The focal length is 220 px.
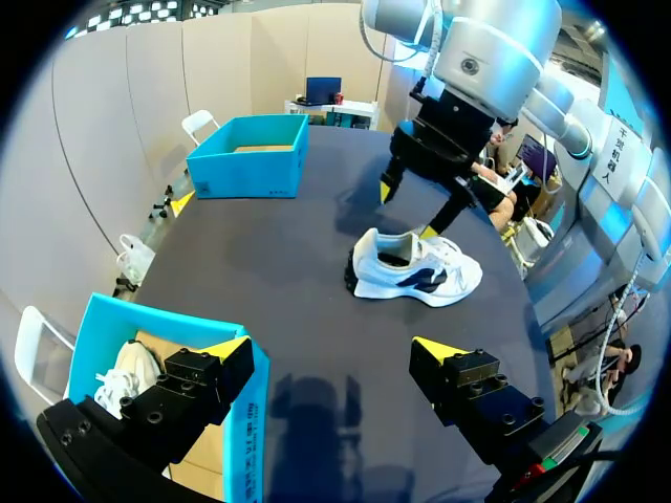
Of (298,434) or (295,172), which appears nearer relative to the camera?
(298,434)

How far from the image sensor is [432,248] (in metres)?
0.36

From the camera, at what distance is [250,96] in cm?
207.8

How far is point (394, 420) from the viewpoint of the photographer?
26.3 centimetres

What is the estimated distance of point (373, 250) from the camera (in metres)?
0.34

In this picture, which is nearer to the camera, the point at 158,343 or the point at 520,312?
the point at 158,343

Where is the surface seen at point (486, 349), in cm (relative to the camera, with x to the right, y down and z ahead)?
(30.9, 18.7, 33.8)

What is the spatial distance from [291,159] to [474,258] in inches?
20.39

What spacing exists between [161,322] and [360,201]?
0.53m

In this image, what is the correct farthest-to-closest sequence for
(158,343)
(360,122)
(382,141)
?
(360,122)
(382,141)
(158,343)

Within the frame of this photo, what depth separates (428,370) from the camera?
0.283ft

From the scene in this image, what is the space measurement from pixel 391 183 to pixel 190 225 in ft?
1.62

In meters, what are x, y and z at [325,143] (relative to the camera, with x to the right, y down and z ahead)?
(-0.033, -0.475, 0.842)

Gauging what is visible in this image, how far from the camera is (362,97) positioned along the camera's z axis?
6.271 ft

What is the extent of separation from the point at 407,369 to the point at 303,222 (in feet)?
1.26

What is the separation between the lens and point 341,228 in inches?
20.22

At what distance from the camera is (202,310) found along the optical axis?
0.35 metres

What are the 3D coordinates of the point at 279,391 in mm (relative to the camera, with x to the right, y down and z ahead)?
(-82, 204, 285)

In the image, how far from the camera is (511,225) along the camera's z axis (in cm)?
188.4

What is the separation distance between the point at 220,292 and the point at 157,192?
2.07 m

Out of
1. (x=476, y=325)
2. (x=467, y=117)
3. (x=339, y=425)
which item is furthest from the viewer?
(x=476, y=325)

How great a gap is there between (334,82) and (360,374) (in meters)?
1.98

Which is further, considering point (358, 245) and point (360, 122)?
point (360, 122)
